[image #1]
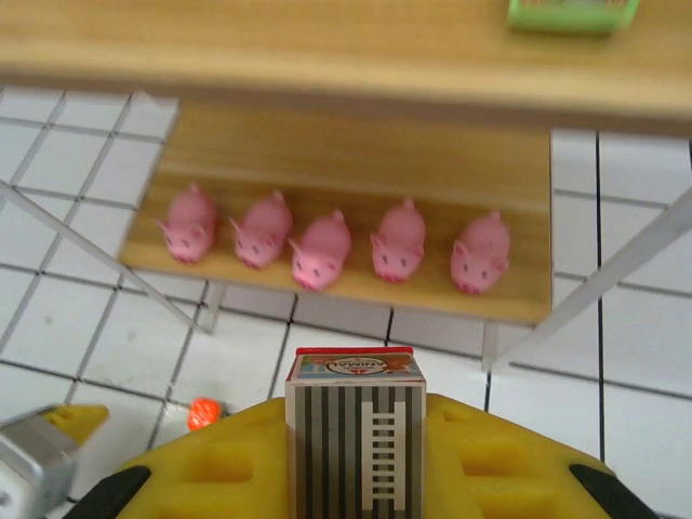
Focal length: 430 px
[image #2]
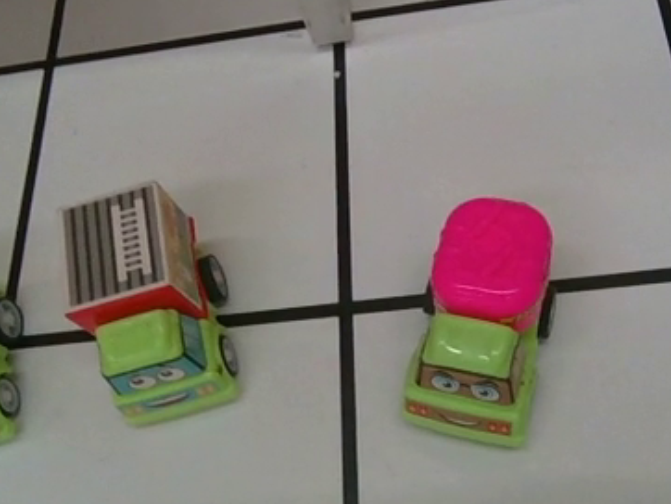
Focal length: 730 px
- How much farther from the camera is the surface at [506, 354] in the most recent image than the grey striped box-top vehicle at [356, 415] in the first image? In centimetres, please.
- 7.3 cm
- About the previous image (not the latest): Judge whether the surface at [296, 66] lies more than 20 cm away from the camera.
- no
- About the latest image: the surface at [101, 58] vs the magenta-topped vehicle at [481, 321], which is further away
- the surface at [101, 58]
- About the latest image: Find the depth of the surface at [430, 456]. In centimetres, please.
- approx. 17.4 cm
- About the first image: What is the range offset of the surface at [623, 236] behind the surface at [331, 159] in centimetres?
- approx. 13.0 cm
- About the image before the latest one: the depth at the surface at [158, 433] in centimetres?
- approx. 40.3 cm
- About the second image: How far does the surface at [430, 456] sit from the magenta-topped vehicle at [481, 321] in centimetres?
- approx. 4.1 cm
